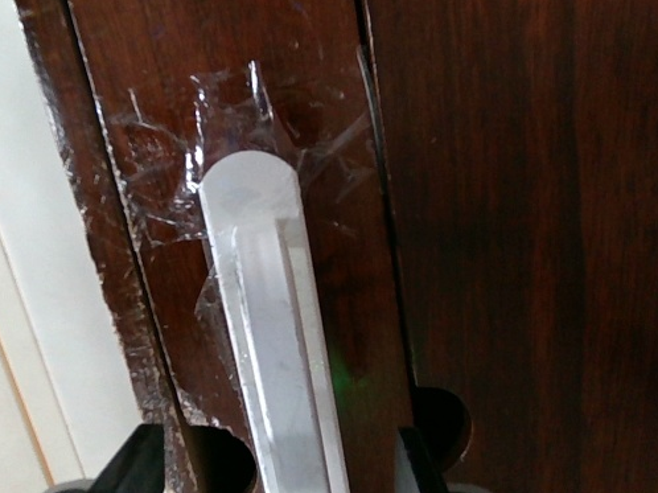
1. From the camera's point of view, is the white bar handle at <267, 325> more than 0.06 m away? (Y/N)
Y
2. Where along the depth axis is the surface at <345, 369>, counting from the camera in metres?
Around 0.179 m.
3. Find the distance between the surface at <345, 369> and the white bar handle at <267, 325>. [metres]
About 0.055 m, straight-line.
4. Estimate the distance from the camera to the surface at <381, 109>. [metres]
That's 0.156 m.
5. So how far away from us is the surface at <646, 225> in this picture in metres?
Its depth is about 0.180 m.
